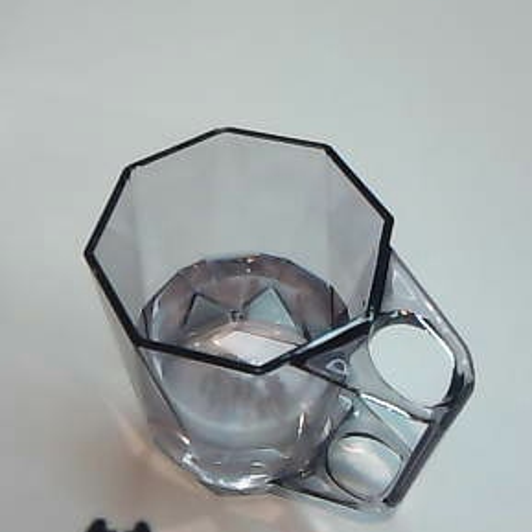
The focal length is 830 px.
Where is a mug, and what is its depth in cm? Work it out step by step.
Pixel: (251, 273)
Edge pixels: (171, 148), (377, 512)
Apparent size = sqrt((377 - 171)^2 + (512 - 148)^2) = 418 px
Actual size ≈ 13.4 cm
Depth = focal length * actual size / apparent size = 830 * 13.4 / 418 = 26.6 cm
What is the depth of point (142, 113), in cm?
39.2
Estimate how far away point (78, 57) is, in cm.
41.7
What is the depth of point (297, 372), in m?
0.204
